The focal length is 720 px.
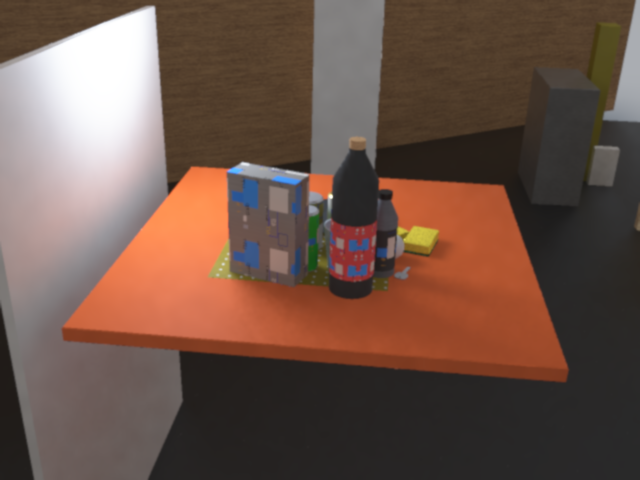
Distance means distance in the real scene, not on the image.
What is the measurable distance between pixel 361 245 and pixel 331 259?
0.075m

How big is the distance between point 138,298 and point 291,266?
302mm

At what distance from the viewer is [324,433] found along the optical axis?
2320 mm

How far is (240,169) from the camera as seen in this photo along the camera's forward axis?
55.49 inches

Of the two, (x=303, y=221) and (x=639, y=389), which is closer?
(x=303, y=221)

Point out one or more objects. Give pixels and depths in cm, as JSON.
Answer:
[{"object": "sponge", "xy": [421, 241], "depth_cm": 158.5}, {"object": "box", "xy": [268, 223], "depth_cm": 140.2}]

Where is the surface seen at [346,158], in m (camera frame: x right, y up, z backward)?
(0.049, 0.150, -1.315)

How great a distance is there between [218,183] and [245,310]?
2.228 ft

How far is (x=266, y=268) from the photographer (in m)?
1.447

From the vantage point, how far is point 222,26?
412.2cm

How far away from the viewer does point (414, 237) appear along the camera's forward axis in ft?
5.260

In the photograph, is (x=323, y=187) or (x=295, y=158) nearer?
(x=323, y=187)

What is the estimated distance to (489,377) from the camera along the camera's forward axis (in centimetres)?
261.8

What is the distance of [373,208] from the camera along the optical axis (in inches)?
52.55

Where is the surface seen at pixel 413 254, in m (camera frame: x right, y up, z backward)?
(0.207, -0.032, -1.587)

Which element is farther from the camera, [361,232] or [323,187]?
[323,187]

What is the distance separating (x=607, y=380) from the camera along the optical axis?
2620 millimetres

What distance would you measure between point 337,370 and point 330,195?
4.074ft
